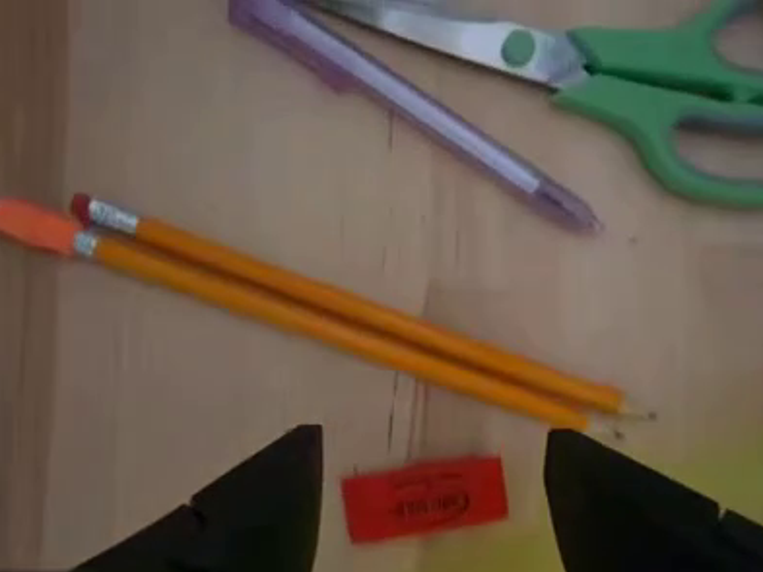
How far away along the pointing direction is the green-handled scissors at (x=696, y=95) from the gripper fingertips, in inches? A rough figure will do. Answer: Estimated 5 in.
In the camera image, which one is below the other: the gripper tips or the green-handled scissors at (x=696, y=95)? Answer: In the camera image, the gripper tips are below the green-handled scissors at (x=696, y=95).
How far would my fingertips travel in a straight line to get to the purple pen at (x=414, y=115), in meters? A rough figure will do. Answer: That's about 0.13 m.
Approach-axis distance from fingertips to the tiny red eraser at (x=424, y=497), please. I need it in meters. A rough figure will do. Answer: The tiny red eraser at (x=424, y=497): 0.08 m.
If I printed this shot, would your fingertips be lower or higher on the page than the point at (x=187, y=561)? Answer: The fingertips are higher in the shot.
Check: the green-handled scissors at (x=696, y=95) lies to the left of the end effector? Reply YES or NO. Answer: NO
